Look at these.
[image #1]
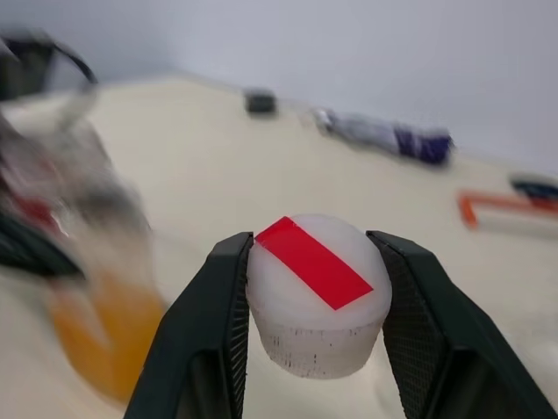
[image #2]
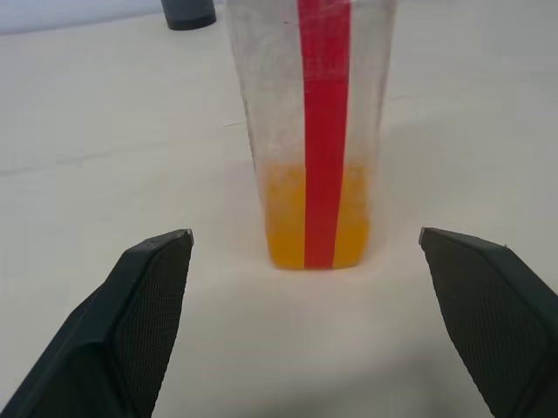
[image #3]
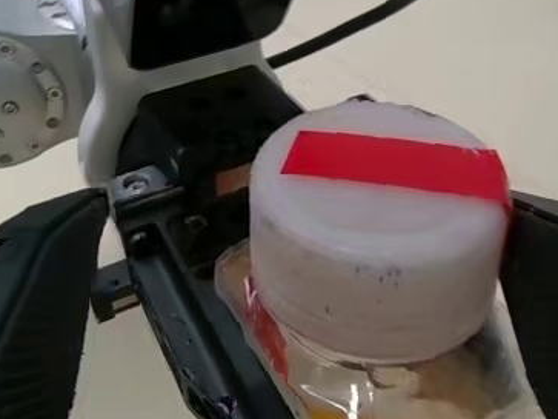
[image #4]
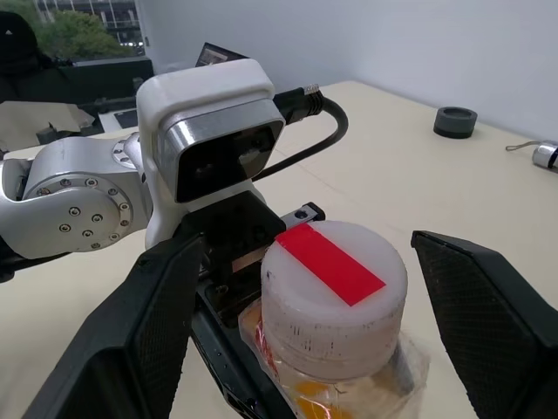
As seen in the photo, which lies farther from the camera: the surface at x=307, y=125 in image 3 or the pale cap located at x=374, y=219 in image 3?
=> Of the pair the surface at x=307, y=125 in image 3 and the pale cap located at x=374, y=219 in image 3, the one farther out is the surface at x=307, y=125 in image 3.
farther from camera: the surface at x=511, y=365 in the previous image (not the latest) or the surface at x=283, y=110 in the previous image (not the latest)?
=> Of the two, the surface at x=511, y=365 in the previous image (not the latest) and the surface at x=283, y=110 in the previous image (not the latest), the farther is the surface at x=283, y=110 in the previous image (not the latest).
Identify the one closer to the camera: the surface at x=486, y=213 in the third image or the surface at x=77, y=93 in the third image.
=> Measured from the camera, the closer of the surface at x=486, y=213 in the third image and the surface at x=77, y=93 in the third image is the surface at x=486, y=213 in the third image.
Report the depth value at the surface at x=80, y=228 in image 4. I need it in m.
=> The range from the camera to the surface at x=80, y=228 in image 4 is 0.203 metres.
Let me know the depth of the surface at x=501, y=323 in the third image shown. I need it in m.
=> The distance between the lens and the surface at x=501, y=323 in the third image shown is 0.102 metres.
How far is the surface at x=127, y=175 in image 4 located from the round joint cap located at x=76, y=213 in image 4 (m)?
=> The estimated distance from the round joint cap located at x=76, y=213 in image 4 to the surface at x=127, y=175 in image 4 is 0.035 metres.
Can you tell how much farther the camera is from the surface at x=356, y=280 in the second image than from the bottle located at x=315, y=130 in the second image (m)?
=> Seen from the camera, the surface at x=356, y=280 in the second image lies further off than the bottle located at x=315, y=130 in the second image by about 0.029 metres.
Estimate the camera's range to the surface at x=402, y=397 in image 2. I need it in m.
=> The surface at x=402, y=397 in image 2 appears at a camera distance of 0.099 metres.
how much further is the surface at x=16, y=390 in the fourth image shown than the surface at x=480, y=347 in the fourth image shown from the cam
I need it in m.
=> From the viewpoint, the surface at x=16, y=390 in the fourth image shown is farther than the surface at x=480, y=347 in the fourth image shown by approximately 0.168 metres.
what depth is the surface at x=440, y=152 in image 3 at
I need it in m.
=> The distance between the lens and the surface at x=440, y=152 in image 3 is 0.098 metres.
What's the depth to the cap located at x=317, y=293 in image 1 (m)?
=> The cap located at x=317, y=293 in image 1 has a depth from the camera of 0.076 metres.
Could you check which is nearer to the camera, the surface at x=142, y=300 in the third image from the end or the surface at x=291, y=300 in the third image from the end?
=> Looking at the surface at x=142, y=300 in the third image from the end and the surface at x=291, y=300 in the third image from the end, the camera sits closer to the surface at x=142, y=300 in the third image from the end.
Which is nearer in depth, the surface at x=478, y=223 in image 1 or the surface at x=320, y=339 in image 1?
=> Looking at the surface at x=478, y=223 in image 1 and the surface at x=320, y=339 in image 1, the camera sits closer to the surface at x=320, y=339 in image 1.
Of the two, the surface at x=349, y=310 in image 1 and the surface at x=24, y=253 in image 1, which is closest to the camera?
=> Comparing how far the surface at x=349, y=310 in image 1 and the surface at x=24, y=253 in image 1 are from the camera, the nearer is the surface at x=349, y=310 in image 1.
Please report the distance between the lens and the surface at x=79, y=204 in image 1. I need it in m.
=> The distance from the camera to the surface at x=79, y=204 in image 1 is 0.150 metres.
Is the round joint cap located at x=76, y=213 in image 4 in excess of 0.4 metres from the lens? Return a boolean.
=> false
